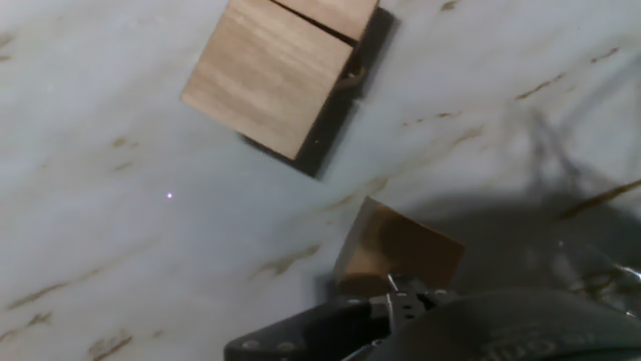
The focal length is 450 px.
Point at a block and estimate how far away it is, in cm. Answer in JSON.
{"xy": [272, 61], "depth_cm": 21.0}
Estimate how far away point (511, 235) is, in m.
0.333
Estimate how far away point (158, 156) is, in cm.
32.5
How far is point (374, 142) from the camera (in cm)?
32.8
